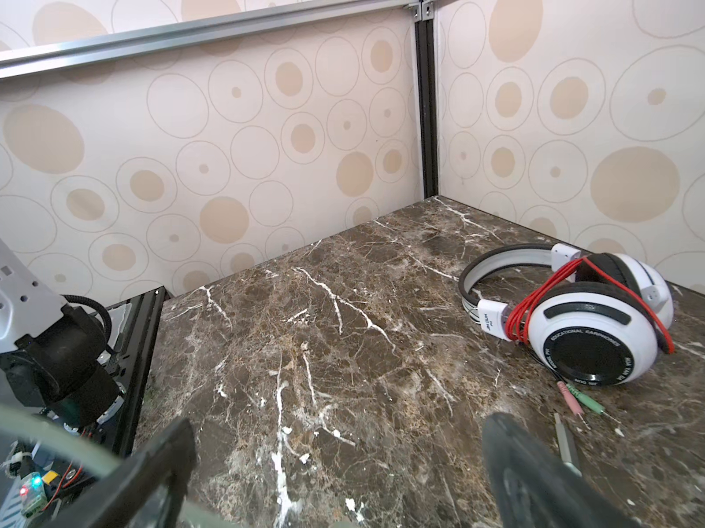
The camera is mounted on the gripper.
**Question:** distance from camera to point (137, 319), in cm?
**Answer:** About 56.8 cm.

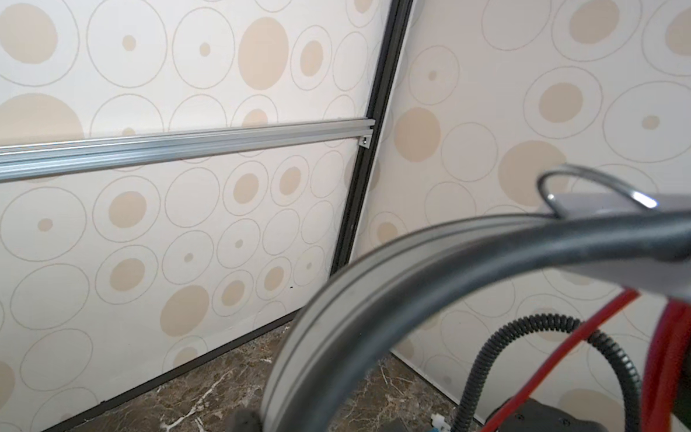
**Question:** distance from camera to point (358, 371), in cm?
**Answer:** About 6.7 cm.

